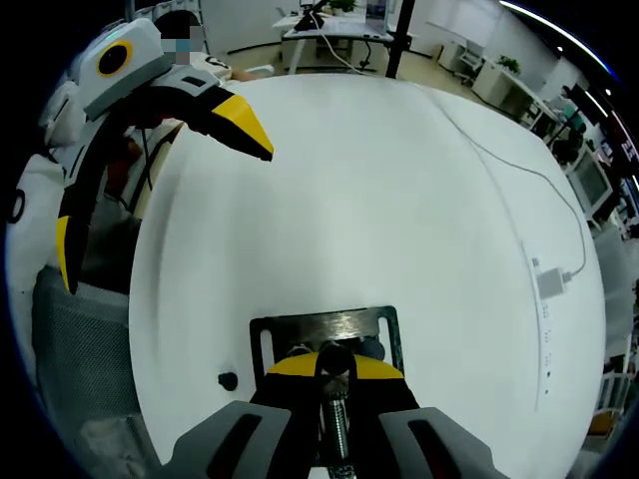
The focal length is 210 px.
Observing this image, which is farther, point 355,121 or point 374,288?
point 355,121

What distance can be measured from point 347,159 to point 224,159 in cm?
17.2

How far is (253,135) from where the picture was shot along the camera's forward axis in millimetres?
95

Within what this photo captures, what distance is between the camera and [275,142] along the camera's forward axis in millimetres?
263

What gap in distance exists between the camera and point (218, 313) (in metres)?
0.182

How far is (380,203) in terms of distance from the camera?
0.236 metres

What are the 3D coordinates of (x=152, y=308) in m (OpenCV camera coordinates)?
(-0.204, 0.063, 0.174)

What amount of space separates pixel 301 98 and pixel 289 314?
14.40 inches

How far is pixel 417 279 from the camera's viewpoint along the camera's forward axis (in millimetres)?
207

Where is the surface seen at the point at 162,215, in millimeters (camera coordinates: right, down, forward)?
(-224, -53, 215)

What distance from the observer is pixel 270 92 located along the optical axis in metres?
0.320

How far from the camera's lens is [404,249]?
0.715ft

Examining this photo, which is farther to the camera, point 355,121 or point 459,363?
point 355,121

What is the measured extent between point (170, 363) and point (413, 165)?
0.393 m

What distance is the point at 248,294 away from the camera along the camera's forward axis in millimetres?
191

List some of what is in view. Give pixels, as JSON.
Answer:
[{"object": "dark round pinched stopper", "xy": [333, 358]}]

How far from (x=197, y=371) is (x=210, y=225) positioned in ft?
0.530

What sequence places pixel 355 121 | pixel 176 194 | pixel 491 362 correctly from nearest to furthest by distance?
pixel 491 362 < pixel 176 194 < pixel 355 121
